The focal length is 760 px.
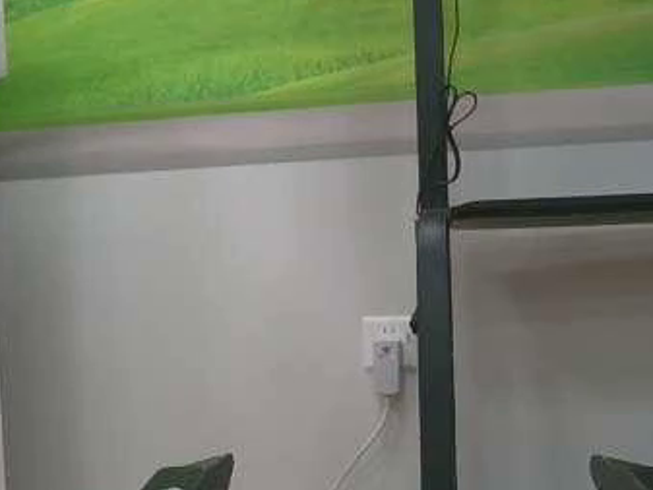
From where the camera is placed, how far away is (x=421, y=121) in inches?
42.36

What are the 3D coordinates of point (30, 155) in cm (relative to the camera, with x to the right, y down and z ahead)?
(-50.7, -15.1, 134.9)

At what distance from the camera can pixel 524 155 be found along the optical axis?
117.0 centimetres

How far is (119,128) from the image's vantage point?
4.315 ft

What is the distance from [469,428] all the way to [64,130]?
2.767 ft

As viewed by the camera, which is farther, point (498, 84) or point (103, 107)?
point (103, 107)

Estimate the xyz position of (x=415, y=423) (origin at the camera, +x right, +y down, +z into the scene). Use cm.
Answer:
(14.4, 28.8, 119.9)

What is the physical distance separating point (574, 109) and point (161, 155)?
0.67 metres

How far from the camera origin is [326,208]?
1237mm

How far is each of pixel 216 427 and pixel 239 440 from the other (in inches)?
1.82

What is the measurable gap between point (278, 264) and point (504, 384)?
0.41 m

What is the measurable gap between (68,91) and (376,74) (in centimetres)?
52.9

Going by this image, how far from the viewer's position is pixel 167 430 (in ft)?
4.24

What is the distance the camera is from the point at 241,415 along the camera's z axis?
1.26 m

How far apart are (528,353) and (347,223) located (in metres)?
0.35

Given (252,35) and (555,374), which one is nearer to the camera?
(555,374)

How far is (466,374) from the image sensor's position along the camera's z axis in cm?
117.7

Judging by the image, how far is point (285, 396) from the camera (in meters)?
1.25

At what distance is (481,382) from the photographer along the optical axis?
117.6 centimetres

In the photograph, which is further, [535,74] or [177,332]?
[177,332]

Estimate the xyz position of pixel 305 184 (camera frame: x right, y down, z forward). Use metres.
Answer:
(-0.033, -0.096, 1.245)
